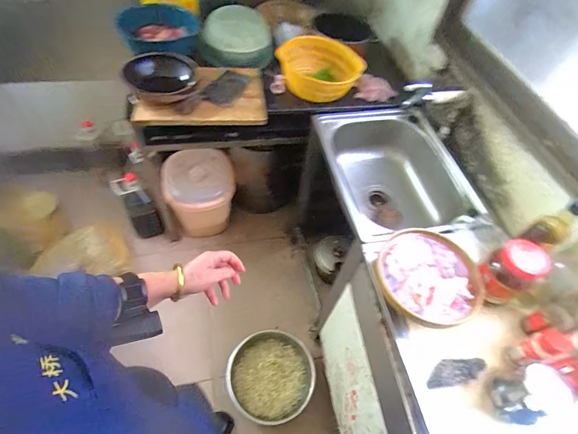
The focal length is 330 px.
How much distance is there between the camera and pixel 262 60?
1249 millimetres

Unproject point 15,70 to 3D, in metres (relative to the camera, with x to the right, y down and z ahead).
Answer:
(-1.062, -0.566, 1.299)

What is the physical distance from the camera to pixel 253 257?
1752 mm

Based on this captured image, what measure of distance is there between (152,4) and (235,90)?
387 mm

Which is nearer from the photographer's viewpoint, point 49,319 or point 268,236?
point 49,319

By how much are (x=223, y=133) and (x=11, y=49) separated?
81.7cm

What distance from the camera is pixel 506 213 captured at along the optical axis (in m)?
0.93

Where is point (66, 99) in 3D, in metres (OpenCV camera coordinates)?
(-0.943, -0.498, 1.421)

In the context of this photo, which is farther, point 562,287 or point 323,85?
point 323,85

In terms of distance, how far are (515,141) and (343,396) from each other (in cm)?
89.4

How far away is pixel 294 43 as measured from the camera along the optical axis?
112.0cm

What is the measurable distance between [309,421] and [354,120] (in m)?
1.12

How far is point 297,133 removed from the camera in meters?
1.21

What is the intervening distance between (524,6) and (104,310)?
3.728 ft

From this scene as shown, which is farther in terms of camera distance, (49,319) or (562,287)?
(562,287)

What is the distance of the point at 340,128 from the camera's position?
3.799 ft

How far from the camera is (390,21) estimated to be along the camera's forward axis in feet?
4.69

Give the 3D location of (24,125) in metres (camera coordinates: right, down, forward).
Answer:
(-1.210, -0.418, 1.533)

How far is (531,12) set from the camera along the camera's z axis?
0.83 metres

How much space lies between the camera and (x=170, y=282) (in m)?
0.52

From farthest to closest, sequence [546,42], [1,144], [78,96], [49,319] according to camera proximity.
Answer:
[1,144]
[78,96]
[546,42]
[49,319]

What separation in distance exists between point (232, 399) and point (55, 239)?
1032mm

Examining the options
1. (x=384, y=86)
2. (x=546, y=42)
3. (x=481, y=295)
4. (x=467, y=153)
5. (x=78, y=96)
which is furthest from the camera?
(x=78, y=96)
